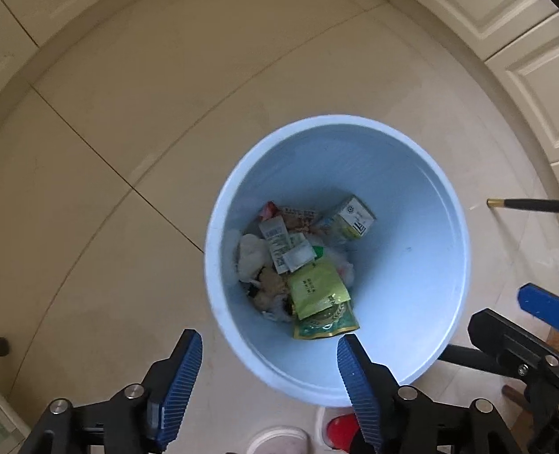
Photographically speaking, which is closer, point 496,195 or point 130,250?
point 130,250

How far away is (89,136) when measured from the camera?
1.486ft

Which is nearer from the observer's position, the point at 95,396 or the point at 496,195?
the point at 95,396

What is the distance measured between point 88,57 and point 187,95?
308 mm

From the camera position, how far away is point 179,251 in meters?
0.468

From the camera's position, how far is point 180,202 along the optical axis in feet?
1.550

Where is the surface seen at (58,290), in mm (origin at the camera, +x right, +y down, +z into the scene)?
(-425, 105, 412)

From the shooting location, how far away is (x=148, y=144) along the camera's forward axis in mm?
470

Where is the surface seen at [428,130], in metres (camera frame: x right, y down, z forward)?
(0.365, -0.252, 0.606)

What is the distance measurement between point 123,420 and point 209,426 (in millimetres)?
514

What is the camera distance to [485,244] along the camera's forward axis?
0.611 metres

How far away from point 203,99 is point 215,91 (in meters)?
0.029

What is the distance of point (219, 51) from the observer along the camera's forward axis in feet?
1.704

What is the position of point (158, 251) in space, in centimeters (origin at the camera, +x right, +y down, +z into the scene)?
(-21.0, 3.9, 46.2)

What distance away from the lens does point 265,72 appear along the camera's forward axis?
20.86 inches

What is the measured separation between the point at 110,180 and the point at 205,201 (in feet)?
0.624

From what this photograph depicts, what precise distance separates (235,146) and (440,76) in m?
0.658

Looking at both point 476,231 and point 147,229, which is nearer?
point 147,229

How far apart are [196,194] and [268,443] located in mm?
499

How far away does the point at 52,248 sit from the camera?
42.0cm

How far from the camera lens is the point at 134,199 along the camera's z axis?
1.512ft
